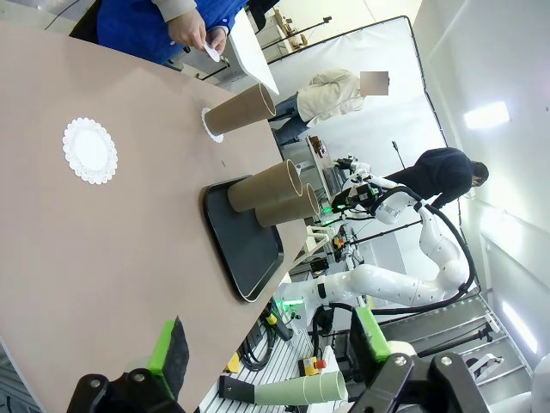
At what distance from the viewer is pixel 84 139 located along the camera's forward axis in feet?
1.183

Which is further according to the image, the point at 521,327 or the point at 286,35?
the point at 286,35

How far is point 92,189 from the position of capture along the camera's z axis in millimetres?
355

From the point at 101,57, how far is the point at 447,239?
1.197 m

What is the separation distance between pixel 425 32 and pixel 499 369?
4.224 m

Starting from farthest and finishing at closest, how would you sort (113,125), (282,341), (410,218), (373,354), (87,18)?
(410,218)
(282,341)
(87,18)
(113,125)
(373,354)

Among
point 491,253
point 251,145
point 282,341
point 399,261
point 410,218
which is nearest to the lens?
point 251,145

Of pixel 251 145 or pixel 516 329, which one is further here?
pixel 516 329

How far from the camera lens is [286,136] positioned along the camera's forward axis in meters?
2.852

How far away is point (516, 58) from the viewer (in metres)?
1.807

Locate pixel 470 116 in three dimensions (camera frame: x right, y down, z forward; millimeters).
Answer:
(2275, -1075, 2982)

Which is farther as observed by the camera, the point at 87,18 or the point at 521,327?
the point at 521,327

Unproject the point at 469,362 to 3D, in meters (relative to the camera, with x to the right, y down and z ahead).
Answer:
(0.945, 0.734, 1.160)

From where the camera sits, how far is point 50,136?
30.6cm

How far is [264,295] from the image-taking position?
2.397ft

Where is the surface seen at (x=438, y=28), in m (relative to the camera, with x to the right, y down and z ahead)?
(2.017, -2.205, 2.966)

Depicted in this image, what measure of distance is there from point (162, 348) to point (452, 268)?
1093mm

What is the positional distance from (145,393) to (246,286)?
1.930ft

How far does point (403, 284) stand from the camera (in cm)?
101.3

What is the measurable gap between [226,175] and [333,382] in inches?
23.49

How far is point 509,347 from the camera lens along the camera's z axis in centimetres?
256.5

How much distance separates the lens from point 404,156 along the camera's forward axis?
328.0cm

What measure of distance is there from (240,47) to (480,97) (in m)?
2.785
